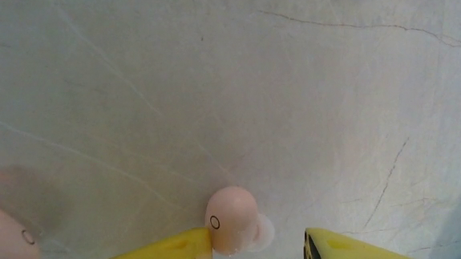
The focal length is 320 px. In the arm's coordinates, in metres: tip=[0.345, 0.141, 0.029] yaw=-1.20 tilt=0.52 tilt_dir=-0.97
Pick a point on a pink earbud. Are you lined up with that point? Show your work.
Pink earbud: pixel (239, 228)
Going straight down, the gripper lands at: (249, 233)
Gap right in the picture ≈ -0.003 m
Gap up in the picture ≈ 0.003 m
Picture right, in the arm's axes = (cos(yaw), sin(yaw)) = (cos(-1.20), sin(-1.20)) = (0.362, -0.932)
Picture up, in the arm's axes = (-sin(yaw), cos(yaw)) = (0.932, 0.362)
Move = gap right * picture right + gap up * picture up = -0.003 * (0.362, -0.932) + 0.003 * (0.932, 0.362) = (0.002, 0.004) m
New position = tip + move = (0.345, 0.141) + (0.002, 0.004) = (0.347, 0.145) m
Distance to move = sqrt(0.002^2 + 0.004^2) = 0.004 m
Lined up (within 0.02 m)? 0.004 < 0.02, so yes
